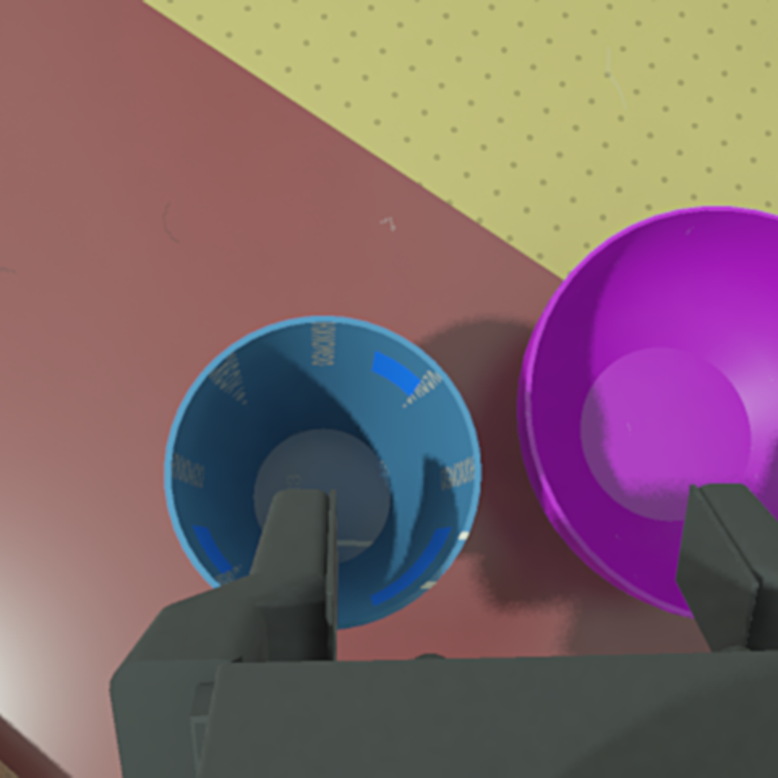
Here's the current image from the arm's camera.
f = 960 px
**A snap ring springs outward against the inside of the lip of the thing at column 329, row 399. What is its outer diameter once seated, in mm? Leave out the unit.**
51

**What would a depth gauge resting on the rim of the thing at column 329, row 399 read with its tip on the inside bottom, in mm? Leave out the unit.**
68

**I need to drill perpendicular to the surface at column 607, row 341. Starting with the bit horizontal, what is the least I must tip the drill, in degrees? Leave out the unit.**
53

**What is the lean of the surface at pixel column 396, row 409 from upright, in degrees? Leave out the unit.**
8

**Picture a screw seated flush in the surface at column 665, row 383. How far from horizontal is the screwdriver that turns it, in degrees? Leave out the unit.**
90

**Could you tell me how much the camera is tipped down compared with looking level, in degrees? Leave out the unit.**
79

